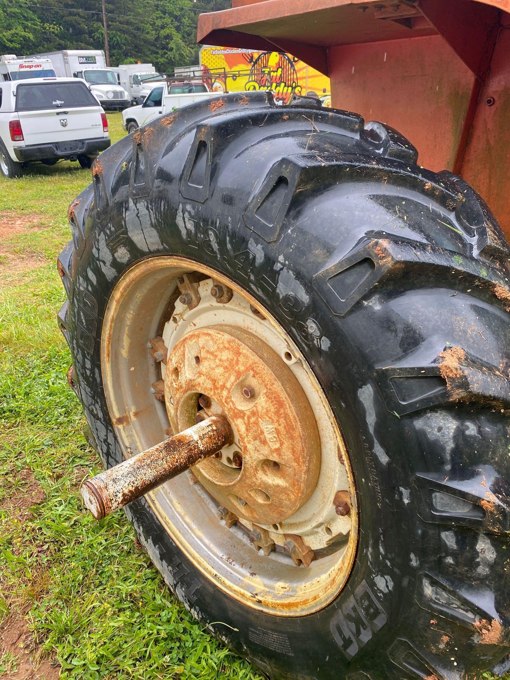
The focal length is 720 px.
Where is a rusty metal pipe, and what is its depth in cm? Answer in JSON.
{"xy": [154, 465], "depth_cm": 165.7}
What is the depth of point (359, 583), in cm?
150.2
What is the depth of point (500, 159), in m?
1.881
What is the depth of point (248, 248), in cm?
146.3
